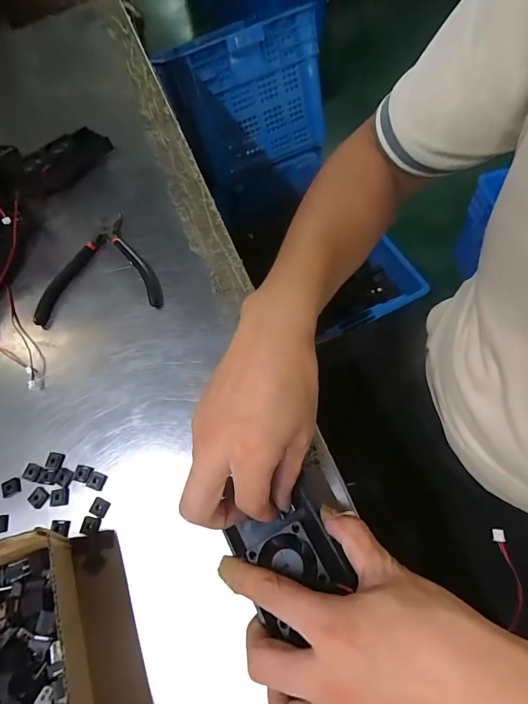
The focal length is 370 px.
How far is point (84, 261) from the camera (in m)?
0.398
